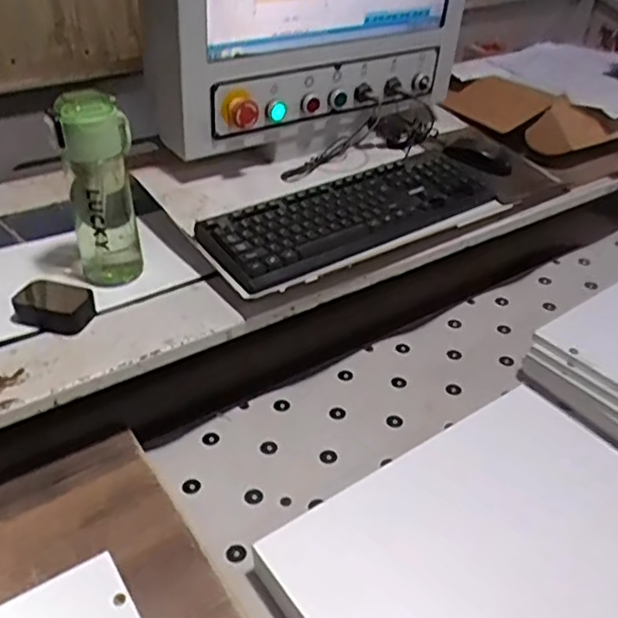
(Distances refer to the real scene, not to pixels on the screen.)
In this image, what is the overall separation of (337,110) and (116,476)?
60.8 centimetres

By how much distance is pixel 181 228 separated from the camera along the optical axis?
0.854 m

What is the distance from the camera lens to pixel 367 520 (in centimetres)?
71.1

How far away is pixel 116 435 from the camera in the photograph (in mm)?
767

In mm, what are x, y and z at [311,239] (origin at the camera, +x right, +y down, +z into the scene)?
(3, -87, 828)

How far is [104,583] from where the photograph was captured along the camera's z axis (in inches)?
24.13

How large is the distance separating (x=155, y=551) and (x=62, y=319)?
271mm

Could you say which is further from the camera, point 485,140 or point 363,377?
point 485,140

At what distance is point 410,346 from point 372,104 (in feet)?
1.221

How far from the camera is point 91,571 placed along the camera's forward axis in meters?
0.621

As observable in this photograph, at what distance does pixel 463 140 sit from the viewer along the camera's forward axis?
1041 mm

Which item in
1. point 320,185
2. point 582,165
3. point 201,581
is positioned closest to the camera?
point 201,581

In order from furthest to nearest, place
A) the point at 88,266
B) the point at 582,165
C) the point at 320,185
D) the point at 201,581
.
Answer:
the point at 582,165 → the point at 320,185 → the point at 88,266 → the point at 201,581

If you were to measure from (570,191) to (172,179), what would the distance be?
600mm

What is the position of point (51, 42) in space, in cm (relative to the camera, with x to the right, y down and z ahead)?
(-70.2, -72.5, 180.0)

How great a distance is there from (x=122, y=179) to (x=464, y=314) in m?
0.519

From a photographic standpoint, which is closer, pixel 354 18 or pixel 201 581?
pixel 201 581

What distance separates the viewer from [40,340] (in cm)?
74.0

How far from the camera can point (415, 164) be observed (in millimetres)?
989

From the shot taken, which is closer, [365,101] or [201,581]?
[201,581]

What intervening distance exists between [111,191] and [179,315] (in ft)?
0.534

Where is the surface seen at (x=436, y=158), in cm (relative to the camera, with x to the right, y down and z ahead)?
(19.6, -23.1, 101.6)

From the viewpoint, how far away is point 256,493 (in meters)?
0.723
